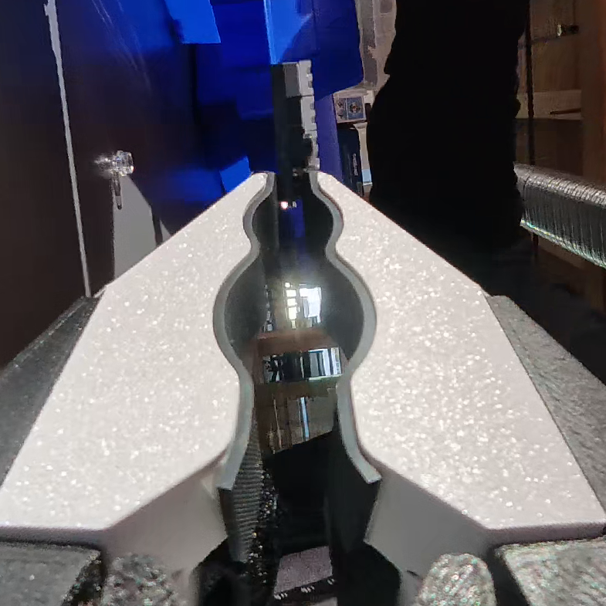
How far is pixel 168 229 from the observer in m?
0.269

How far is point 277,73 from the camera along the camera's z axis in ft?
0.445

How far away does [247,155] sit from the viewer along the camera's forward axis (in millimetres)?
415

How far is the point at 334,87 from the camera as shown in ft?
1.180
